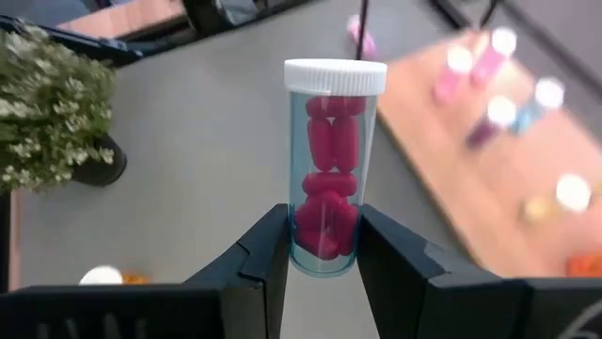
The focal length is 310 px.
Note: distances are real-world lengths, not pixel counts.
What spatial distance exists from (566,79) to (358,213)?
1.729m

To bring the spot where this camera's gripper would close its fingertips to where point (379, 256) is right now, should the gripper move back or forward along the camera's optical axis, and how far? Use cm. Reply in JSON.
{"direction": "back", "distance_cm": 2.9}

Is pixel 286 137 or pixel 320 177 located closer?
pixel 320 177

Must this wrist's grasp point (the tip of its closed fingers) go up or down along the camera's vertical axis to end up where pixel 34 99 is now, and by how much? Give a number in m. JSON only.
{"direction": "up", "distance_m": 0.082}

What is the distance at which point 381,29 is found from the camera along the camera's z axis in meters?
0.499

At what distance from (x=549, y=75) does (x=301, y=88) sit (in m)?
1.716

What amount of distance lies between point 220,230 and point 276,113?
184 mm

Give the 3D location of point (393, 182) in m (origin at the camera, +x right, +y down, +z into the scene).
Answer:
(0.124, 0.018, 0.393)

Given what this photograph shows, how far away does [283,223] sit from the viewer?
0.089 meters

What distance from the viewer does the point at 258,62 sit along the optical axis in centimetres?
49.8

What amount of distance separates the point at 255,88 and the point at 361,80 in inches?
16.70

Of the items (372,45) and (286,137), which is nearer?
(286,137)

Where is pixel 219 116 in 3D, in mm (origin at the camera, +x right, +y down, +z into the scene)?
(-117, -78, 461)

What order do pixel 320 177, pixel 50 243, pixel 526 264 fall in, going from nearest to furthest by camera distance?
1. pixel 320 177
2. pixel 526 264
3. pixel 50 243

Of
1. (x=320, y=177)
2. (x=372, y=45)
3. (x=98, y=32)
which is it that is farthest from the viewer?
(x=98, y=32)

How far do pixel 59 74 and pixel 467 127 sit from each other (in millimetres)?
445

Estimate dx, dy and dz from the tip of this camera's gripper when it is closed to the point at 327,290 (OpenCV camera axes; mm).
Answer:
(24, 121, 239)

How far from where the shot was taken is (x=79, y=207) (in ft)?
1.386

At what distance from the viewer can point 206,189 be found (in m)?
0.414

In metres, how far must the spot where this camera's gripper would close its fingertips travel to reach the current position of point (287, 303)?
0.274

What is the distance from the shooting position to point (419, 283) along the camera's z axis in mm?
60

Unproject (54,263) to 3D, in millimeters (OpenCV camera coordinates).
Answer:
(-316, 123, 393)

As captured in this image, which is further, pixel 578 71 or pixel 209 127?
pixel 578 71

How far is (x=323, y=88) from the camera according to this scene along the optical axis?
0.075 meters

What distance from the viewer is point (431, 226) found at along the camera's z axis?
14.39 inches

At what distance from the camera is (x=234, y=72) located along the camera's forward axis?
49.3 centimetres

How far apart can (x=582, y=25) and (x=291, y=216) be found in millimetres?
2004
